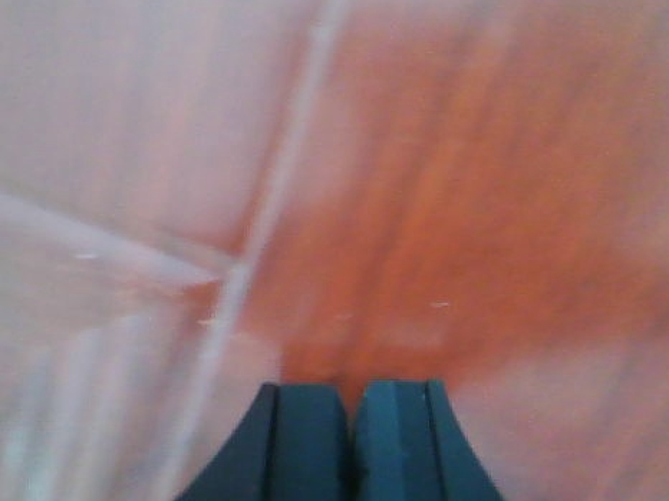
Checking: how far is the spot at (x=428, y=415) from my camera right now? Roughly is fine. Maybe 4 in.
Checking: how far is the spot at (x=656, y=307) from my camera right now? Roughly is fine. Maybe 5 in.
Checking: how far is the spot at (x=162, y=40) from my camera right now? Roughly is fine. Maybe 5 in.
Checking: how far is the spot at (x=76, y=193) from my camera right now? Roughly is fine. Maybe 5 in.
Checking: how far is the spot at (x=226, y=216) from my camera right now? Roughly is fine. Maybe 5 in.
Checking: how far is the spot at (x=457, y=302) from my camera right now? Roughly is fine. Maybe 5 in.
